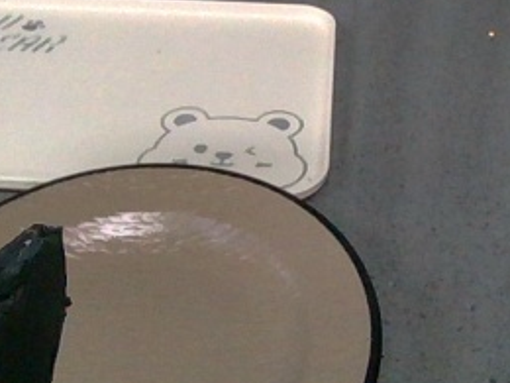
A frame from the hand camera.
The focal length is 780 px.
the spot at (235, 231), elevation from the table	27 mm
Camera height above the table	304 mm
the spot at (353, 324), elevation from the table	34 mm
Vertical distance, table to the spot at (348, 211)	0 mm
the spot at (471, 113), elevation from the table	0 mm
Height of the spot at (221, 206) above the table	32 mm
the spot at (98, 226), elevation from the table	24 mm
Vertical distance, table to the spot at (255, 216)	33 mm
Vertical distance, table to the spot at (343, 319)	33 mm
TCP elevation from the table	235 mm
